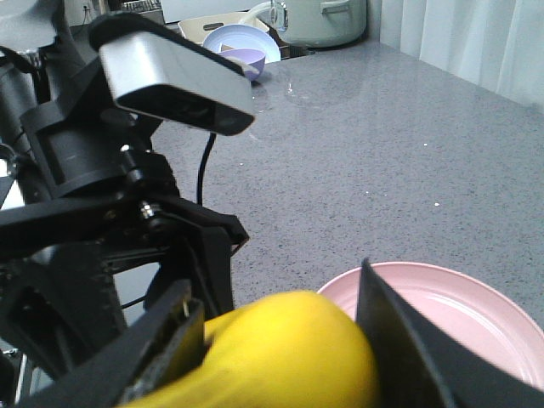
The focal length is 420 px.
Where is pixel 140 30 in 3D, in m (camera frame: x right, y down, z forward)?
(-0.046, -0.058, 0.150)

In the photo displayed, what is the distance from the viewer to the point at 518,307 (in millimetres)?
350

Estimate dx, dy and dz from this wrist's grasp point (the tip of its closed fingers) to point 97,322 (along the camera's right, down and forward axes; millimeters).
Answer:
(-64, 13, 33)

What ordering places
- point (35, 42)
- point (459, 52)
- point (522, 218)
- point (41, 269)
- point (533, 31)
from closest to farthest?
point (41, 269) < point (35, 42) < point (522, 218) < point (533, 31) < point (459, 52)

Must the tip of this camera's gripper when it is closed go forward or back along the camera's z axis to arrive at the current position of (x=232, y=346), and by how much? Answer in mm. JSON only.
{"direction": "back", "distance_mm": 33}

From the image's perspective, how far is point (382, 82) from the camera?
87.2cm

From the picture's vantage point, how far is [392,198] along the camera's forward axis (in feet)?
1.76

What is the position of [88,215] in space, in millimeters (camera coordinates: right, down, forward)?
(-71, 8, 166)

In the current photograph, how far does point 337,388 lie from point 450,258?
405 millimetres

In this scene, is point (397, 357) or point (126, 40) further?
point (126, 40)

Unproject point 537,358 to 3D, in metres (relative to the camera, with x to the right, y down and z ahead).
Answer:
(0.204, 0.125, 0.320)

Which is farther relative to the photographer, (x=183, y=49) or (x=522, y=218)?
(x=522, y=218)

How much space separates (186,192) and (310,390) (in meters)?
0.53

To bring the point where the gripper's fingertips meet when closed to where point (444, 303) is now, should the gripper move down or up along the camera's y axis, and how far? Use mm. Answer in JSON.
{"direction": "down", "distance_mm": 68}

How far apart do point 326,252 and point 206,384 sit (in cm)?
40.1

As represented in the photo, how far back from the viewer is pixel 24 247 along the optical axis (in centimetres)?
15.2

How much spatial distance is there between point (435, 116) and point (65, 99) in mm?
665

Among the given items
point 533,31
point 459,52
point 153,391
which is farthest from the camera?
point 459,52

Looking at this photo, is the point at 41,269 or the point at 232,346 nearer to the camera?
the point at 232,346

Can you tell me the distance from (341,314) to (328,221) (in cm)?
41.7

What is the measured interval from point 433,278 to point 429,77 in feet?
1.96

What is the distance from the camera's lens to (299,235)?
491 millimetres

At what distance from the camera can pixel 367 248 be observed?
0.46 meters

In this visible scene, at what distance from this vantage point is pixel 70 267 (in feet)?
0.48

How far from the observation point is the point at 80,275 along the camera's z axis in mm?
149

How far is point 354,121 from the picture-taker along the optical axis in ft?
2.40

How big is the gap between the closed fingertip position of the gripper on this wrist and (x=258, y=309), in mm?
23
